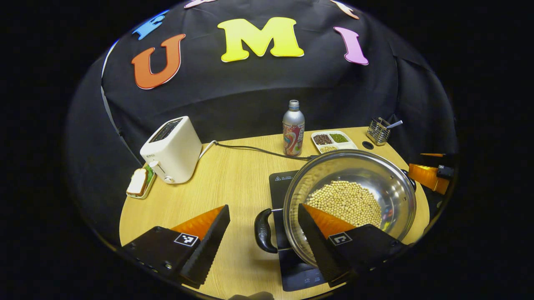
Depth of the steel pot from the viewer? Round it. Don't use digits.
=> twenty-one centimetres
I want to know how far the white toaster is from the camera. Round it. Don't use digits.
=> twenty-nine centimetres
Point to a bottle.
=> (293,129)
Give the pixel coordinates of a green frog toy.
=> no green frog toy in this image
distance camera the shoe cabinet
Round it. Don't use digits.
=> not in view
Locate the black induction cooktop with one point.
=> (278,183)
